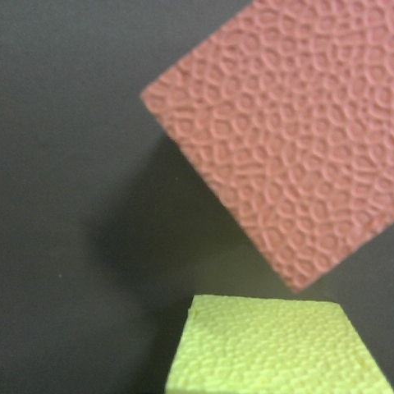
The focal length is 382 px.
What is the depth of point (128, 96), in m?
0.15
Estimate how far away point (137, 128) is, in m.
0.15
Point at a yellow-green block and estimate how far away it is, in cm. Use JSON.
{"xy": [275, 349], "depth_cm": 11.9}
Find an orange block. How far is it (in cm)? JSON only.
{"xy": [323, 139], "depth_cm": 8.8}
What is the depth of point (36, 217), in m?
0.15
